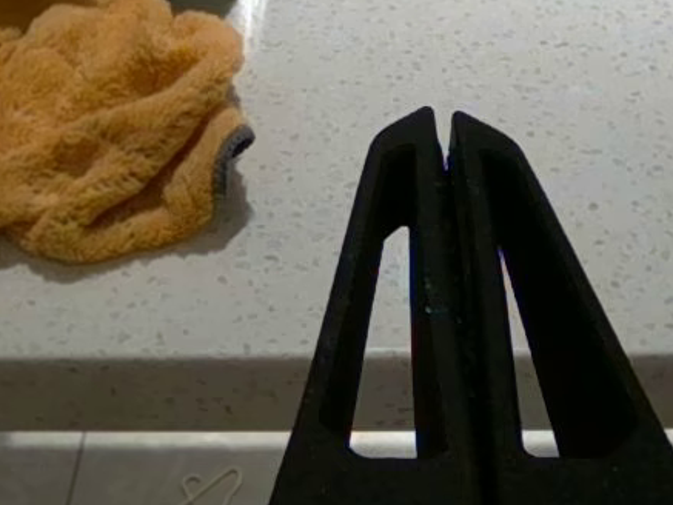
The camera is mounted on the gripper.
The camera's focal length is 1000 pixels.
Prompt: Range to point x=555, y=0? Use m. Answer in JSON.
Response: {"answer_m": 0.438}

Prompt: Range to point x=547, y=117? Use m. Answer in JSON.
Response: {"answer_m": 0.381}

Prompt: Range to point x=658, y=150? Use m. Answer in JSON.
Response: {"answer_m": 0.366}

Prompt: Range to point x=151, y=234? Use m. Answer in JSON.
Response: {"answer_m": 0.336}

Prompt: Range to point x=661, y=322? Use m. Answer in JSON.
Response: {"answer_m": 0.310}

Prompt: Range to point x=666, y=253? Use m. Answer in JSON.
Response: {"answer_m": 0.331}

